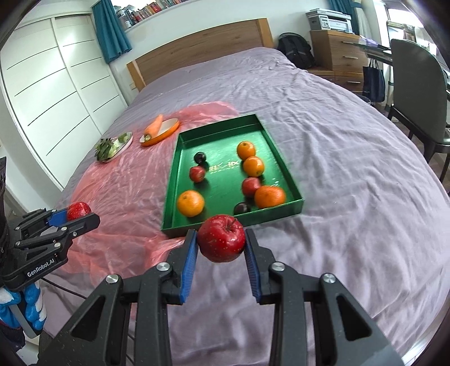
### What's nearer the camera in this picture, the crinkled pink plastic sheet at [125, 189] or the smaller apple at [250, 184]? Tell me briefly.
The smaller apple, it seems.

### Along the viewing direction, how far away is the orange at [189, 202]? Answer in a sentence.
It's roughly 0.274 meters from the lens.

### Please work out how wide the orange at [189, 202] is. Tell me briefly.
roughly 0.044 meters

### Could you estimate how far the green tray at [218, 140] is from the camera? Answer in a sentence.
It's 0.437 meters away.

